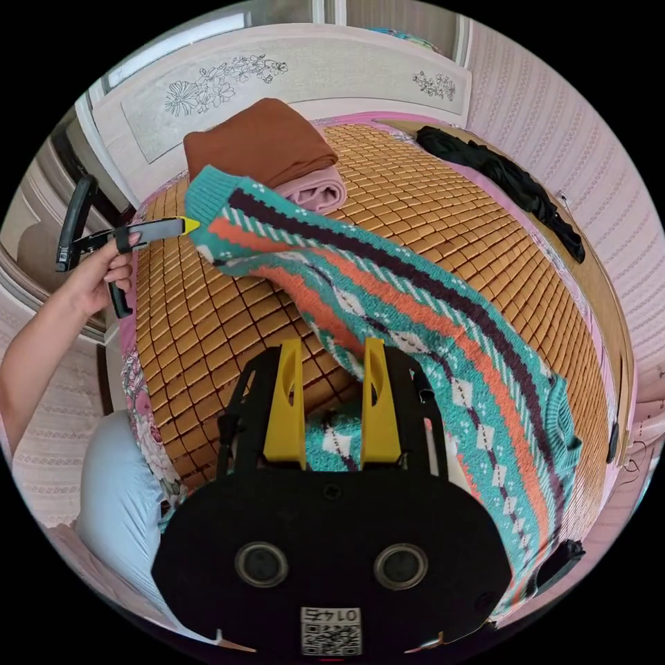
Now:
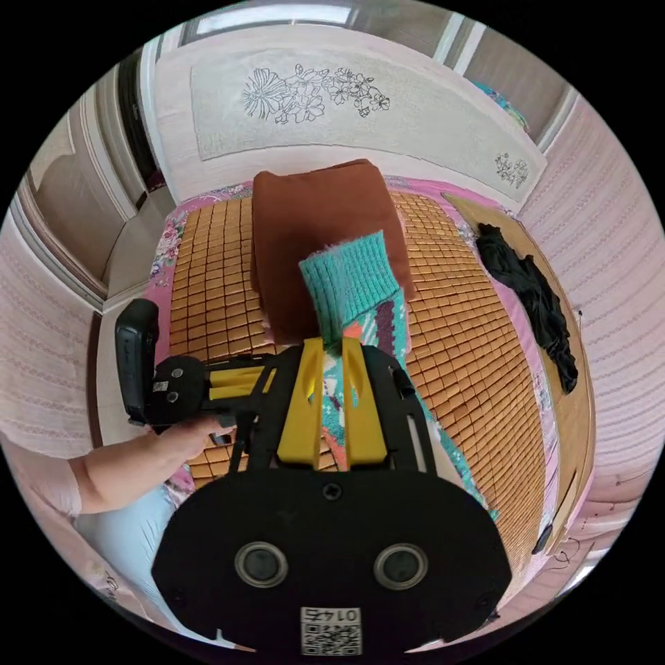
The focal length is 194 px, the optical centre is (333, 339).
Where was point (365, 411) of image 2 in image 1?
moved
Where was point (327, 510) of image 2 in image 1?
on the gripper
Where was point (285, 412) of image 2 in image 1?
on the gripper
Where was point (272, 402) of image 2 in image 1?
on the gripper
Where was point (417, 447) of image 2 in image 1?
on the gripper
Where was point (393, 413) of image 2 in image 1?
on the gripper
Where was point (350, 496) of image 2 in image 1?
on the gripper
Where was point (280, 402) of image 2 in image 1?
on the gripper
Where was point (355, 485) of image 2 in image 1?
on the gripper
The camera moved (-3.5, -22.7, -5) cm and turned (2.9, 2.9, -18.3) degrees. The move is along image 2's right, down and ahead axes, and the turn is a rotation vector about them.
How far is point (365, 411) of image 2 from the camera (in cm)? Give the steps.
Same point in image 1: it moved, so can't triangulate
Estimated depth ~ 7.4 cm
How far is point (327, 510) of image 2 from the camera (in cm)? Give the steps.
Same point in image 1: it moves with the camera, so can't triangulate
Estimated depth ~ 4.0 cm
